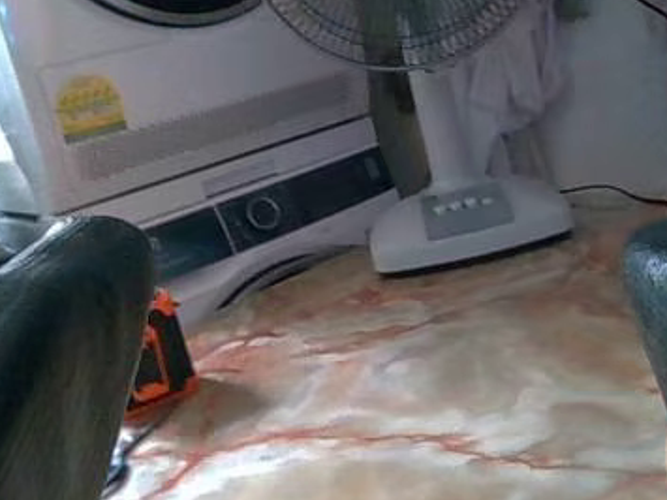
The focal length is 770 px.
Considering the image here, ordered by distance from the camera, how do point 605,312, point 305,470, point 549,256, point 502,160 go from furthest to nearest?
1. point 502,160
2. point 549,256
3. point 605,312
4. point 305,470

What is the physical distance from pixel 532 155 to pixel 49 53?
690 mm

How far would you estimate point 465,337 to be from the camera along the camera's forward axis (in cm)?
63.4

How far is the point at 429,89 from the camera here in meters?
0.90

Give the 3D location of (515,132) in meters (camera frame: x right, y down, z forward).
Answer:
(0.268, -0.173, 1.098)

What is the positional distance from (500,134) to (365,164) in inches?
9.86

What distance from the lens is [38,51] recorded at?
0.95m

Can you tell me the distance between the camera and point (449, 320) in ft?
2.23

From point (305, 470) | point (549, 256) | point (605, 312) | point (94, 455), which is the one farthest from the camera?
point (549, 256)

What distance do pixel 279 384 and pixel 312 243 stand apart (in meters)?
0.52

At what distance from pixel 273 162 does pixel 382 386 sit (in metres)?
0.64

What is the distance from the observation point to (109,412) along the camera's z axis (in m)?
0.09

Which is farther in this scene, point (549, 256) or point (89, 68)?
point (89, 68)

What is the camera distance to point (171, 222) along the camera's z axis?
107.4 centimetres

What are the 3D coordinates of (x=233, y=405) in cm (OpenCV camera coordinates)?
(-8.2, 12.8, 62.9)

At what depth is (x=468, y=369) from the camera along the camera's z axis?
57.5 centimetres

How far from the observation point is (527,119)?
107.8 centimetres

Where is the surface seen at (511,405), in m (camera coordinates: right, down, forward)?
(0.119, 0.104, 0.507)

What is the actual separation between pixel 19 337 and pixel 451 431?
0.45m

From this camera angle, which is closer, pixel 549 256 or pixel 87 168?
pixel 549 256

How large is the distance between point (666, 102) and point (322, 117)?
52.2 centimetres

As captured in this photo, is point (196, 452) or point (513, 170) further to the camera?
point (513, 170)

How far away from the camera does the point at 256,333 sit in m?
0.79
